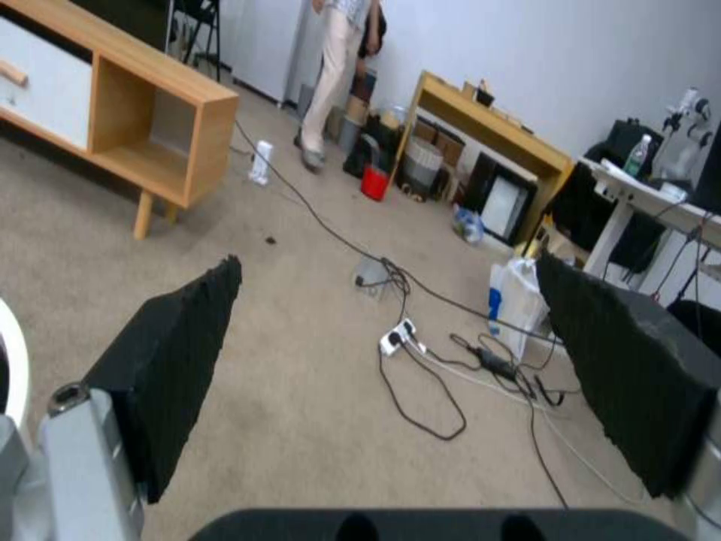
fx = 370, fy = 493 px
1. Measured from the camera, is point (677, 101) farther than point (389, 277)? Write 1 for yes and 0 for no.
1
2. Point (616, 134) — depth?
3.75 m
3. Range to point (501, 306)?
1.75 m
